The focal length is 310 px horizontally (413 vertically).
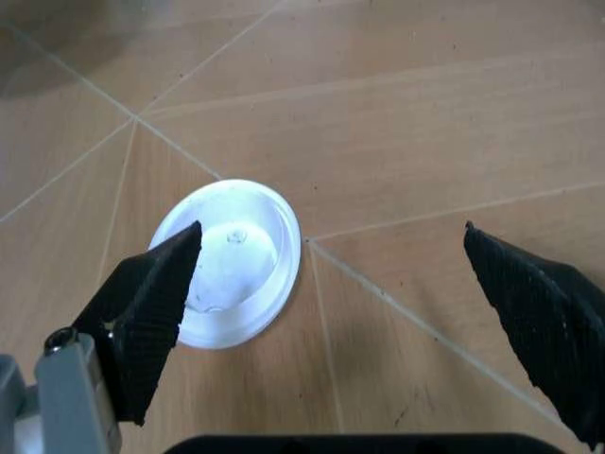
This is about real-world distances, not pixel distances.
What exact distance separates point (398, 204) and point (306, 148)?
3.20 inches

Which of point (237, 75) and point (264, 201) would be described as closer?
point (264, 201)

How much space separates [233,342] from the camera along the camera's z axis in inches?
6.45

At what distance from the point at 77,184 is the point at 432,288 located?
0.270 meters

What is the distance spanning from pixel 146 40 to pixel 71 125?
0.126 metres

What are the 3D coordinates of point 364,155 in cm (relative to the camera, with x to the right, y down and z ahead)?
(5.2, -4.3, 24.0)

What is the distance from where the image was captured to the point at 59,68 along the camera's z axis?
33.8 cm

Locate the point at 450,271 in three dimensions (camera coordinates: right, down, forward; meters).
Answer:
(0.093, 0.020, 0.186)

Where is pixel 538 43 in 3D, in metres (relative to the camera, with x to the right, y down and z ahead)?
(0.247, -0.142, 0.310)

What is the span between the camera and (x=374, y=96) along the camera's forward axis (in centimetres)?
27.9

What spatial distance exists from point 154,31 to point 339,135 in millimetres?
271

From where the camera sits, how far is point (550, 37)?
31.4 centimetres

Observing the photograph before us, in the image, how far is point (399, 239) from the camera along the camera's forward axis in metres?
0.200

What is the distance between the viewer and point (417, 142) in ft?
0.804

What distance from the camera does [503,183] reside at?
21.9 centimetres

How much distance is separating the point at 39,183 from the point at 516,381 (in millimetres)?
348

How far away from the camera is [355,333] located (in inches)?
6.70

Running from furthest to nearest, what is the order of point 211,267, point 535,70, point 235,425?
1. point 535,70
2. point 211,267
3. point 235,425

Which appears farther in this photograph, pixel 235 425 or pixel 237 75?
pixel 237 75

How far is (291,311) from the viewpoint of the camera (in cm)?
17.8

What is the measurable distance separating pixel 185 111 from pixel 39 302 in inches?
6.32

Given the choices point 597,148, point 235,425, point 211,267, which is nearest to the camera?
point 235,425
